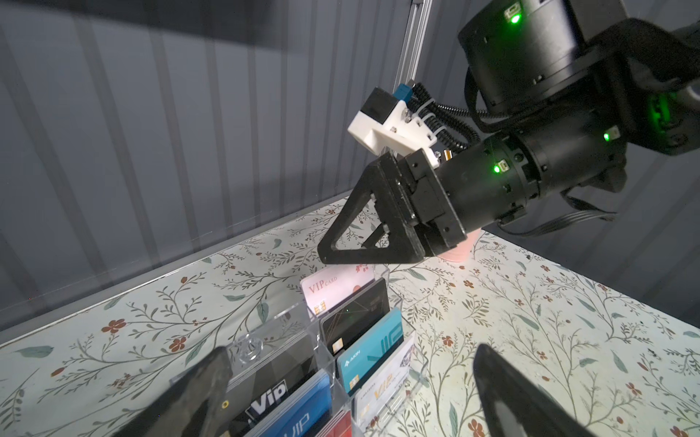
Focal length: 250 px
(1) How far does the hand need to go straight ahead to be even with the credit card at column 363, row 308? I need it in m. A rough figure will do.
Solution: 0.11 meters.
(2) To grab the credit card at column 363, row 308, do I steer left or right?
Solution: Right.
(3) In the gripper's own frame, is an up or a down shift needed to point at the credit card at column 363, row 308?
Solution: Down.
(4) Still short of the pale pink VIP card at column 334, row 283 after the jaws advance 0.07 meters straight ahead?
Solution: Yep.
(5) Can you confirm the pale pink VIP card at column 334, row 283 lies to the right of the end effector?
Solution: Nope.
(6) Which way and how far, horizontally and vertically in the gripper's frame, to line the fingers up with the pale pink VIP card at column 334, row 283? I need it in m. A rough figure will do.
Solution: Left by 0.01 meters, then down by 0.07 meters.
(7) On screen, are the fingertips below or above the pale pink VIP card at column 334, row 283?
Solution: Below.
